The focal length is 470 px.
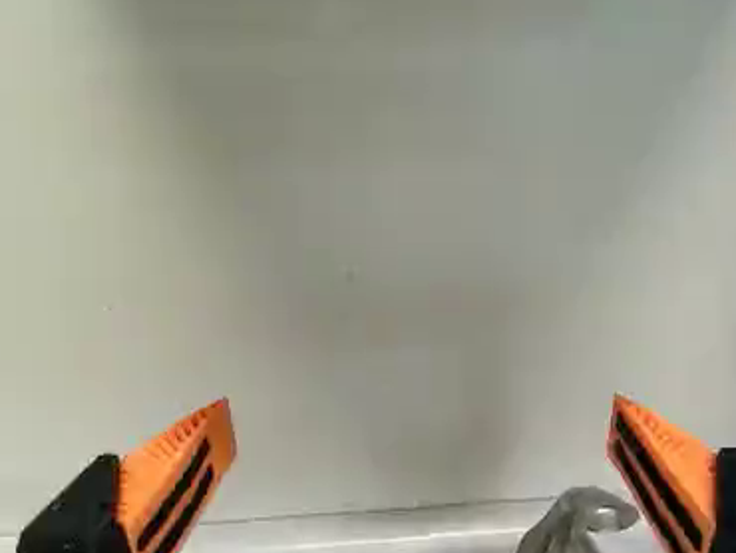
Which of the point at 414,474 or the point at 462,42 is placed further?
the point at 414,474

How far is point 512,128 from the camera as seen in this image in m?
0.231

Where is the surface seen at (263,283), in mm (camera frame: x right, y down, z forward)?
(-58, 5, 275)

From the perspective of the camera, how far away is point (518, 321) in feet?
0.926

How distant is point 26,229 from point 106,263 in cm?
4.0

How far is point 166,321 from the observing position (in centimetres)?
28.9

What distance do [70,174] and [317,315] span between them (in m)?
0.140

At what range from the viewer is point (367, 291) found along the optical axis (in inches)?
10.84

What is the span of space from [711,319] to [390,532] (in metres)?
0.271

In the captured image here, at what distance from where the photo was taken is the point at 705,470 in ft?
0.395

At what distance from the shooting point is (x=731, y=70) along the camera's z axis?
214 mm

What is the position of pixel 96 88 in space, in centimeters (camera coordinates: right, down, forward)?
(-12.1, -8.4, 23.1)

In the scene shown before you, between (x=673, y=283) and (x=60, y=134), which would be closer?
(x=60, y=134)

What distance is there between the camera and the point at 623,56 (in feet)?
0.702

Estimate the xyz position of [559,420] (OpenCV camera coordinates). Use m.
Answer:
(0.135, 0.102, 0.319)

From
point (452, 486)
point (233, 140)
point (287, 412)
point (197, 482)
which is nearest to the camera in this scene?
point (197, 482)

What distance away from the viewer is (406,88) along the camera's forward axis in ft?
0.739

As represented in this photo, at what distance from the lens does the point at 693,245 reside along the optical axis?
0.255 meters

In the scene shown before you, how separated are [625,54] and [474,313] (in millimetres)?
152

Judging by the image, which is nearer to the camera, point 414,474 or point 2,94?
point 2,94

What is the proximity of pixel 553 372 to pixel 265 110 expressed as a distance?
0.230 metres

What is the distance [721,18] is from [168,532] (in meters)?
0.296

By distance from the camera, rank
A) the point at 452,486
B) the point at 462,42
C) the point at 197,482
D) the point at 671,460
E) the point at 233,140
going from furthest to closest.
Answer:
the point at 452,486 > the point at 233,140 > the point at 462,42 > the point at 197,482 > the point at 671,460
